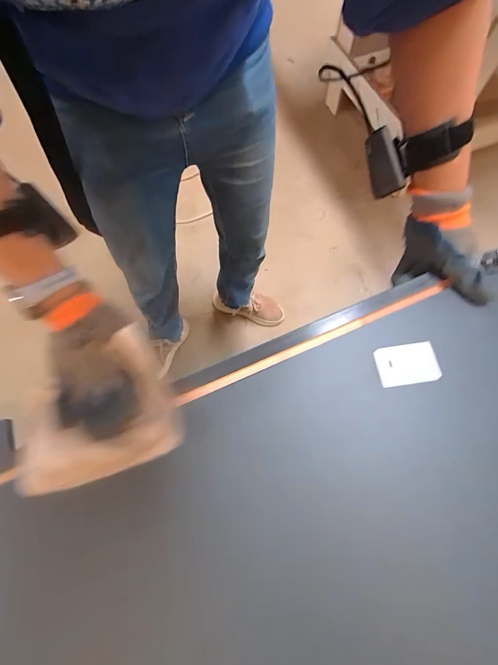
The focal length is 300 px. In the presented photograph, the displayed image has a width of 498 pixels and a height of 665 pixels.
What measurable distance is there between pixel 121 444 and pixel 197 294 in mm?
957

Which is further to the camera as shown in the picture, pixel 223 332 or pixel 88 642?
pixel 223 332

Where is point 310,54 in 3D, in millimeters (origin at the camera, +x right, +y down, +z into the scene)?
(251, -1129, 1217)

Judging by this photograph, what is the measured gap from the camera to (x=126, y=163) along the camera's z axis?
461 mm

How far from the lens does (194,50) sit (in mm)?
354

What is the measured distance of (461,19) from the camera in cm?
26.7

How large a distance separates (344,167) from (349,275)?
1.720ft

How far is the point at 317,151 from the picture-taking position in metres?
1.35

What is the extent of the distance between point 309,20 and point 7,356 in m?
2.06

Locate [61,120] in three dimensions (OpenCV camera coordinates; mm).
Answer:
(-245, -276, 390)

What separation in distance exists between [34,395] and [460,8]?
1951 millimetres

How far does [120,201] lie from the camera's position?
1.673 ft

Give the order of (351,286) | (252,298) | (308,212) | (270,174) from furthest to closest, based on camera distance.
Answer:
(308,212)
(351,286)
(252,298)
(270,174)

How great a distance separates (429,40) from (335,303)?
887mm

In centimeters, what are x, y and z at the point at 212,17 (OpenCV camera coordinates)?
(-4.0, -34.8, 33.1)

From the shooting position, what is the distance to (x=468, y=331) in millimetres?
861

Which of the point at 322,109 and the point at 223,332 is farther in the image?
the point at 322,109

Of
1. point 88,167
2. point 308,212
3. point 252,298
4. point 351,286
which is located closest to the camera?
point 88,167

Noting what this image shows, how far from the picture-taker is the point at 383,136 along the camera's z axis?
331 millimetres

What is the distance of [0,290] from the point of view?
162.5cm

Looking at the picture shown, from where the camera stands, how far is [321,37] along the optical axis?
1.18 meters

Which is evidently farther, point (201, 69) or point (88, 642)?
point (88, 642)

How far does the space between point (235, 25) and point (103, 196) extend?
11.79 inches
